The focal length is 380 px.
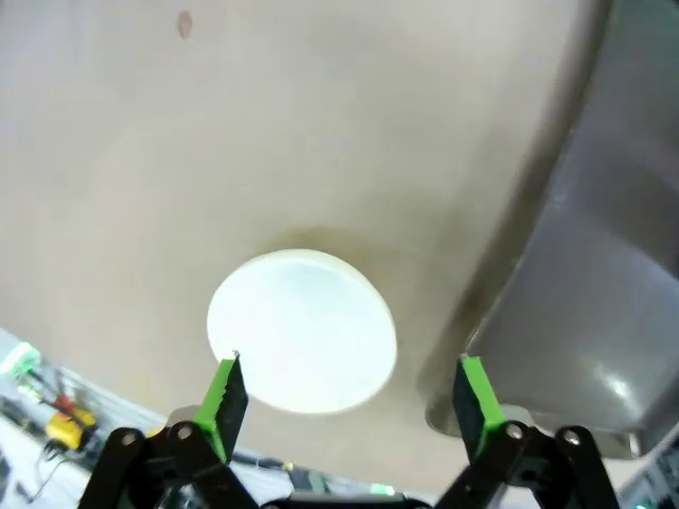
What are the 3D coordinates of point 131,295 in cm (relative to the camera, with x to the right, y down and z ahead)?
(-17.0, 2.6, 27.9)

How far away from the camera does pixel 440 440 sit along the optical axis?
309 millimetres

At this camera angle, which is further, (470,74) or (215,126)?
(215,126)

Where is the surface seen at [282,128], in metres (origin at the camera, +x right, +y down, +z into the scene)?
(-0.034, -0.078, 0.213)

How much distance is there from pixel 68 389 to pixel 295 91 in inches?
28.25

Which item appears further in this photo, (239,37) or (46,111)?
(46,111)

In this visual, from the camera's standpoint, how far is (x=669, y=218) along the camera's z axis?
198 mm

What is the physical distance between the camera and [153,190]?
23.8 centimetres

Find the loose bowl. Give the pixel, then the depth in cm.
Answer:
(302,329), 20.9 cm

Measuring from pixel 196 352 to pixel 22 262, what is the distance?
207 mm

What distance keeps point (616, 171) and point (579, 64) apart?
71 mm

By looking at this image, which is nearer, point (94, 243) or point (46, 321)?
point (94, 243)

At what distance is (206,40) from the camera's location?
0.193 metres

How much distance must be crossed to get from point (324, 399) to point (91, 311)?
22.7 centimetres

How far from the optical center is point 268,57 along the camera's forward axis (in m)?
0.196

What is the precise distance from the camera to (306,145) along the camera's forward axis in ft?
0.707

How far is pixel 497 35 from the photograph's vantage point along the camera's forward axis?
0.175 metres

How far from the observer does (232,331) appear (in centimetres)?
21.5
